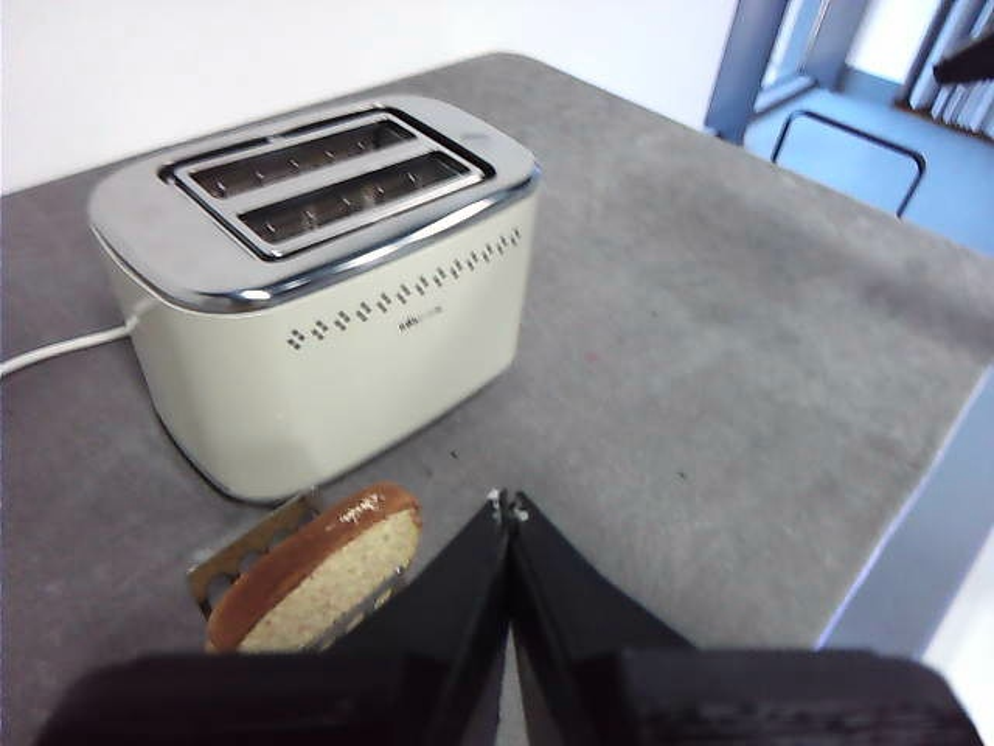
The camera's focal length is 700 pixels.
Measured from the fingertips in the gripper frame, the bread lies 7.0 centimetres to the left, 9.9 centimetres down and 12.4 centimetres forward.
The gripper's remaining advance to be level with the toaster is 22.9 centimetres.
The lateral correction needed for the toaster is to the left.
